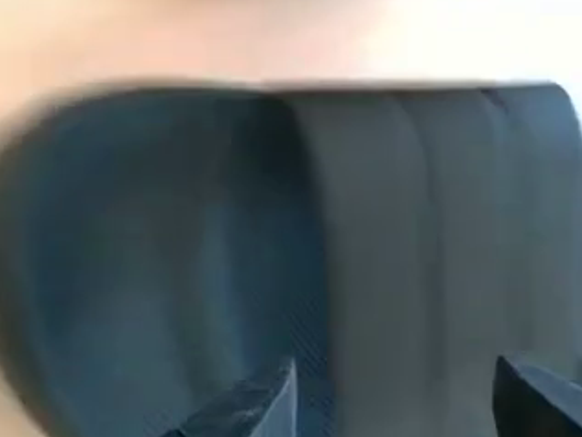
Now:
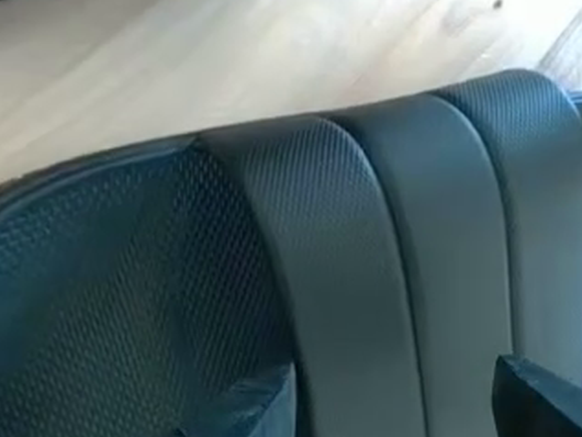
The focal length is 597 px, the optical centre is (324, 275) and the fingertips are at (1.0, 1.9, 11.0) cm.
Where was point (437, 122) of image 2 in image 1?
[476, 113]
